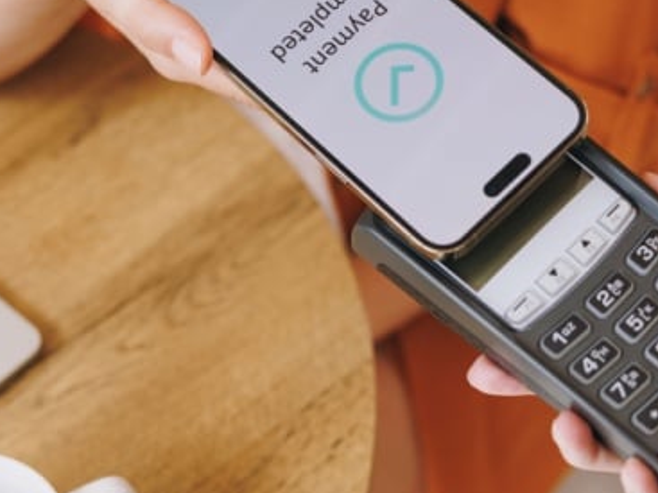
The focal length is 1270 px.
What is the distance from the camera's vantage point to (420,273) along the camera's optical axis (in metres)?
0.57

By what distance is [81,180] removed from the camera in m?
0.72

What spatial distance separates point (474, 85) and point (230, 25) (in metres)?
0.11

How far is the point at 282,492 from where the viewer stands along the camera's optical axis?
0.61 meters

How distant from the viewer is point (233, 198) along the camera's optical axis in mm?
712

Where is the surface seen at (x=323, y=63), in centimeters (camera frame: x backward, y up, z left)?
(-56, 8, 0)

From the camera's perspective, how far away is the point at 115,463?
619 millimetres

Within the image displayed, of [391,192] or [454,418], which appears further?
[454,418]

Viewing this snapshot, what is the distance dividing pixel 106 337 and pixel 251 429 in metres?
0.09

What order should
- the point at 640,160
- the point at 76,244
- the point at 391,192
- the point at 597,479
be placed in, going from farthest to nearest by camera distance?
1. the point at 597,479
2. the point at 640,160
3. the point at 76,244
4. the point at 391,192

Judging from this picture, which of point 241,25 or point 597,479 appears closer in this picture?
point 241,25

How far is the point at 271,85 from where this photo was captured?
0.56 metres

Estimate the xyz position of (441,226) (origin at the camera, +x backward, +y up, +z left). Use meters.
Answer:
(-0.55, 0.01, -0.05)

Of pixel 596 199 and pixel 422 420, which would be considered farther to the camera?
pixel 422 420

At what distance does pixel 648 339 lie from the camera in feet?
1.92

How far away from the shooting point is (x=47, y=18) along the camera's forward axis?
72 centimetres

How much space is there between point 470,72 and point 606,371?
0.49 ft

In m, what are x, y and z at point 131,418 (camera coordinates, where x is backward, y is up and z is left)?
(-0.63, -0.09, 0.10)

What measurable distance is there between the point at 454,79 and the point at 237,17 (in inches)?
4.0

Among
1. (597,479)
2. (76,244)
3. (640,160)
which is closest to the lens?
(76,244)

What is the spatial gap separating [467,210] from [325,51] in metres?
0.09

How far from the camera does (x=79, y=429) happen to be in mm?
629

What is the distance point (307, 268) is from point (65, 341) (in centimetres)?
13
